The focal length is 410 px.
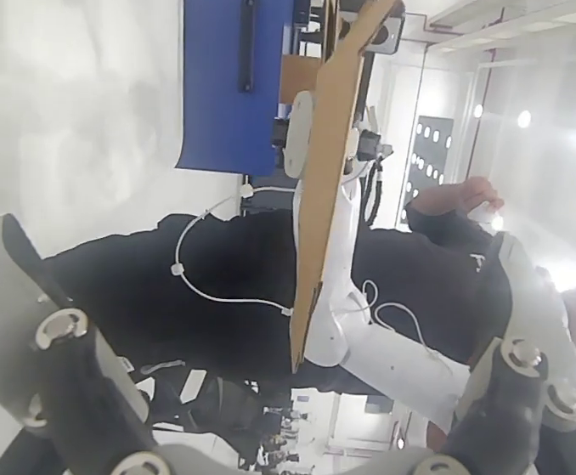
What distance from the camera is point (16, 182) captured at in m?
0.285

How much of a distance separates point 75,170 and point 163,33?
10.40 inches

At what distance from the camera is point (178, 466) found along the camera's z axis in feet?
0.210

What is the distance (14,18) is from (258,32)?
0.396 meters

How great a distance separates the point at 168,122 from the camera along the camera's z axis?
58.3 cm

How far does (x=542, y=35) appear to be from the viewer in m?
5.914

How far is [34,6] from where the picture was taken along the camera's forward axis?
278 mm

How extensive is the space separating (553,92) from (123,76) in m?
7.110

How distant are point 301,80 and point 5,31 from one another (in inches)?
20.00

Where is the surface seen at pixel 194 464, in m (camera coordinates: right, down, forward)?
(-0.015, 0.036, 0.065)

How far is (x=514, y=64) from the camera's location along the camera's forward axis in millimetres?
6434

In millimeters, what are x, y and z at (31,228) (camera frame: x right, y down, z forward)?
(-197, -7, 310)

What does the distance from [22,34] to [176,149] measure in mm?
358

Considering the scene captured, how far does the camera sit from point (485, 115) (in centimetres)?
707.7

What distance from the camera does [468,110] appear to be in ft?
23.532

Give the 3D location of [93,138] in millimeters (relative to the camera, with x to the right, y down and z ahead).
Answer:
(-185, -94, 383)

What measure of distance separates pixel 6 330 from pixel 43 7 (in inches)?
12.24

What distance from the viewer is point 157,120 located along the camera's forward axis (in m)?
0.538
